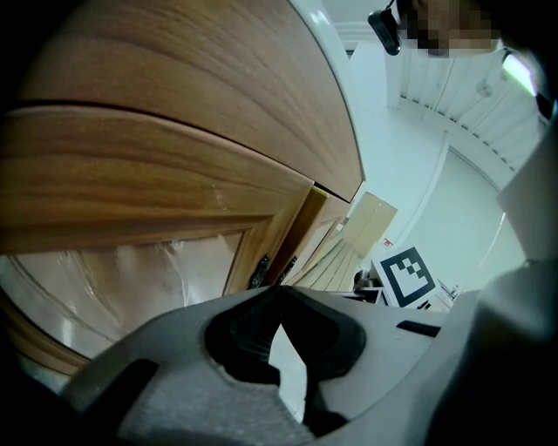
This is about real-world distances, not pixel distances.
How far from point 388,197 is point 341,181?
2.319 metres

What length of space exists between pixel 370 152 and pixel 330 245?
183.1 centimetres

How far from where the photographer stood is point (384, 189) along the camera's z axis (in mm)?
1791

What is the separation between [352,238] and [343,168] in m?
2.276

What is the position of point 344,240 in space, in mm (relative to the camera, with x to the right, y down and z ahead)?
(1125, 335, 2120)

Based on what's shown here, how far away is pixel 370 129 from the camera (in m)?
1.787

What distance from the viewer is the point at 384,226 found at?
1795 mm

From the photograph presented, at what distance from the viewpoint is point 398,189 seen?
5.453 ft

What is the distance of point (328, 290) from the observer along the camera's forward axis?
855 mm

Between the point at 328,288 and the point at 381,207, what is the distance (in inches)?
69.13

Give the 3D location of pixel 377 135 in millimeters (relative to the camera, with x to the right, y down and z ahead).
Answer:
(1708, -1492, 1732)

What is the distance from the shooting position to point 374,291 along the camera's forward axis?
0.368 ft

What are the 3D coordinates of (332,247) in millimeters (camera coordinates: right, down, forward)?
(568, 282, 1335)

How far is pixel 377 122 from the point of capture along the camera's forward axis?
169.2cm

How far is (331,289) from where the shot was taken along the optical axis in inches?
34.69

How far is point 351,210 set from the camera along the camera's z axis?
6.920 ft
